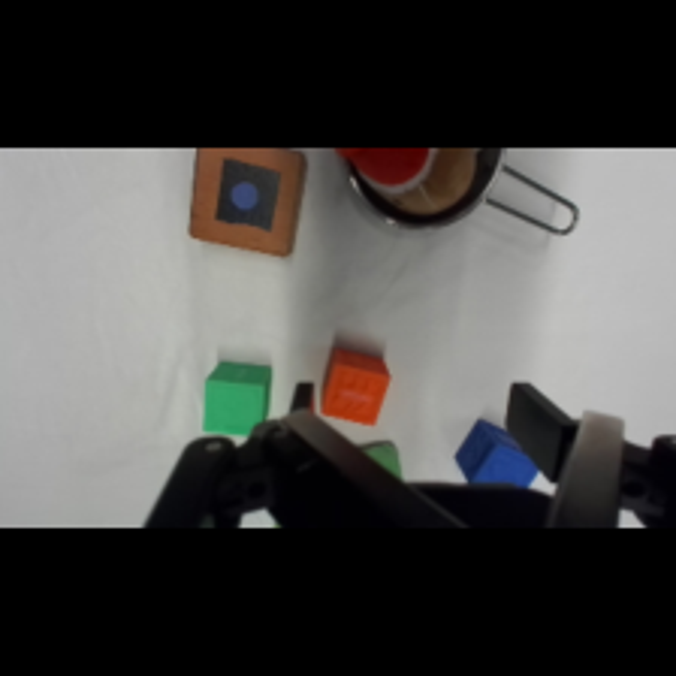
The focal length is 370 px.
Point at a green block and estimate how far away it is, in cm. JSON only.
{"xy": [236, 396], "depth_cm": 34.7}
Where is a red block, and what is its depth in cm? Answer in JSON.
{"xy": [357, 384], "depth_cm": 34.3}
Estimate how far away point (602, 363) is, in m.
0.40
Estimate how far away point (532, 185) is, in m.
0.34
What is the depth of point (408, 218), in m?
0.33
